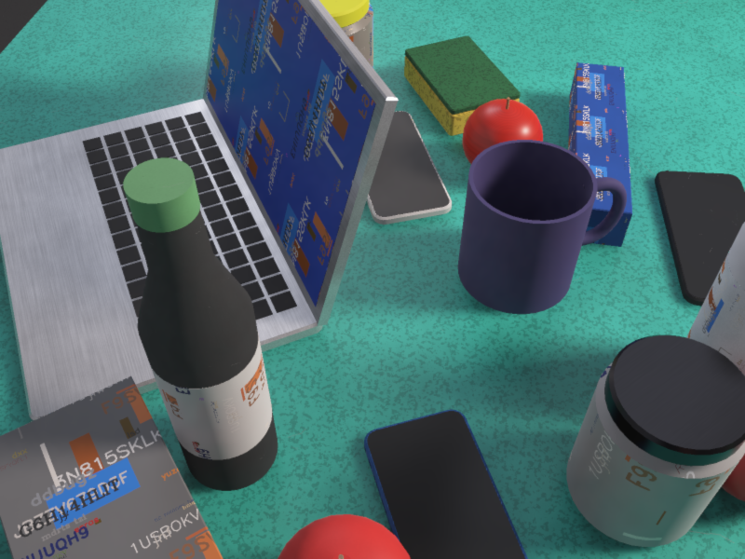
Operator: Is the box near <602, 137> nearer the camera than the jar near <657, 440>, or is it the reverse?
Robot: The jar.
Operator: check: width of the mug < 4 centimeters? (yes/no)
Robot: No.
Operator: Please tell me the depth of the laptop as seen from the camera.
Robot: 63.8 centimeters.
Operator: Where along the depth axis is the mug, counting from the camera?
Robot: 52.8 centimeters.
